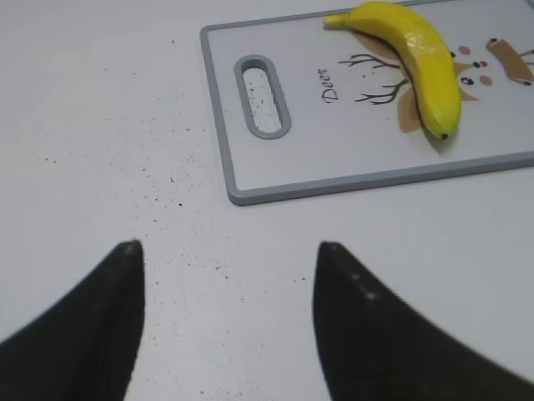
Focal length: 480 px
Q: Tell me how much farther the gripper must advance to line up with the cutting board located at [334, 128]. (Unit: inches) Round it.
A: Close to 13in.
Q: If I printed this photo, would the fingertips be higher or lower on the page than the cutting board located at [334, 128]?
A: The fingertips are lower in the photo.
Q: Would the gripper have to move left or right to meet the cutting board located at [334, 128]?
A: Looks like right.
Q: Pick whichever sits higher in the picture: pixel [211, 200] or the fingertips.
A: In the picture, pixel [211, 200] appears higher than the fingertips.
